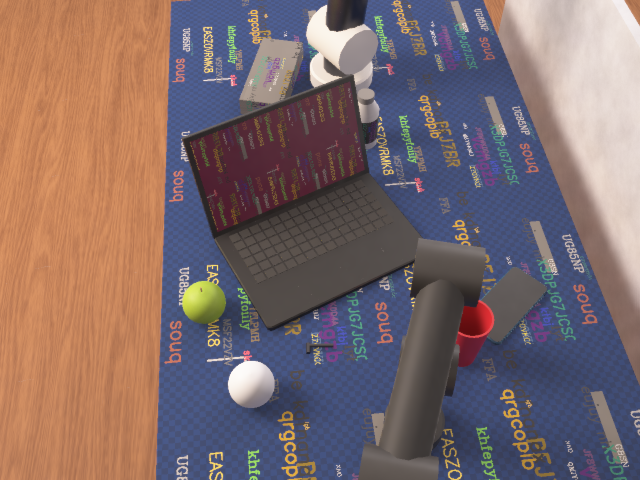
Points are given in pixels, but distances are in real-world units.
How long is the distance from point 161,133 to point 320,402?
5.324 ft

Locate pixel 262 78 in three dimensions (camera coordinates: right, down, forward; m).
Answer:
(-0.114, -0.321, 1.473)

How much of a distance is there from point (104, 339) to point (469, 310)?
1.23 m

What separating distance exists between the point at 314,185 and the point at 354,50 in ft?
0.97

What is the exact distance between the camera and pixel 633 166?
1240 mm

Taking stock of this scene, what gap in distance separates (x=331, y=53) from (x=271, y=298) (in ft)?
1.69

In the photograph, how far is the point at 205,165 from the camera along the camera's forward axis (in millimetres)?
1192

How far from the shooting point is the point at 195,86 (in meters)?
1.52

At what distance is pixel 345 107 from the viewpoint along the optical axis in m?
1.27

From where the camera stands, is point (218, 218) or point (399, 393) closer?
point (399, 393)

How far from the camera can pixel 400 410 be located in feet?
2.28

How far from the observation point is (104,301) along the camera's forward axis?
6.839 ft

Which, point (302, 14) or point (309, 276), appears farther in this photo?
point (302, 14)

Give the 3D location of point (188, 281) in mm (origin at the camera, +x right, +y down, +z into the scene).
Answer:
(-216, 68, 1219)

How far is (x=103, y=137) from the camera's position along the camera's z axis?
248.7 centimetres

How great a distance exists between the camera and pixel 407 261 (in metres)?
1.23

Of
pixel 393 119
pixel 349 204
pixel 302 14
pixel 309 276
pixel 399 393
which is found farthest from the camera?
pixel 302 14
